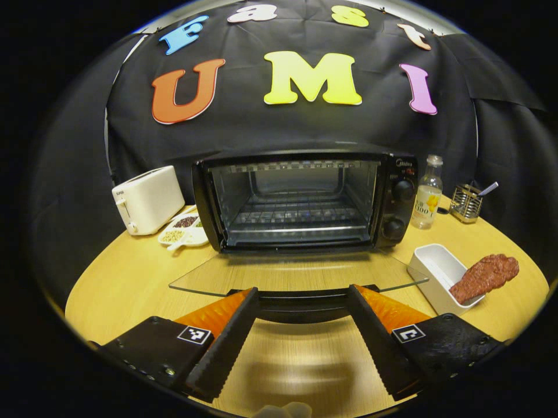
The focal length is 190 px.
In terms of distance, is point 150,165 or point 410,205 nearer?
point 410,205

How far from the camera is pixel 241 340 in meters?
0.089

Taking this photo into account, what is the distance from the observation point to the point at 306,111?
0.501 meters

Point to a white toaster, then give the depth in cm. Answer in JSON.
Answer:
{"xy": [147, 198], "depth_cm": 37.5}

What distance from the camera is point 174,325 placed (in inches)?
2.77

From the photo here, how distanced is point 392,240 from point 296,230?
6.35 inches

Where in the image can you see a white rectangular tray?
(435,270)

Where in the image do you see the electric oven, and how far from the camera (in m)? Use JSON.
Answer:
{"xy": [304, 200], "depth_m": 0.417}

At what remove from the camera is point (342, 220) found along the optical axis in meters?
0.311

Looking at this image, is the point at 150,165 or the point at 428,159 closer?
the point at 428,159

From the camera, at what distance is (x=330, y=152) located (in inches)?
8.51

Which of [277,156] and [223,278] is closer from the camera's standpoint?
[277,156]

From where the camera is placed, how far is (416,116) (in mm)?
465

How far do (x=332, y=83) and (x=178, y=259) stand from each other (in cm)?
69.9

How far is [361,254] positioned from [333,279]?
0.080 meters

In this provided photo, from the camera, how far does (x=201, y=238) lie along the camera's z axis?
358mm

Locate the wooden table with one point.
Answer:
(126,284)

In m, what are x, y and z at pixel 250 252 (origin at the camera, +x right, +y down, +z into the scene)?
(-0.047, 0.081, 0.294)

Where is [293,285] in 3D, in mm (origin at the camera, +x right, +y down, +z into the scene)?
(18, 125, 246)

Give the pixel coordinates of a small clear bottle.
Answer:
(427, 200)

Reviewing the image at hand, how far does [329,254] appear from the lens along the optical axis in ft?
0.983

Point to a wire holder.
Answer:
(464, 204)

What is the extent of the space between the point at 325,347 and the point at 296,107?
0.638 m
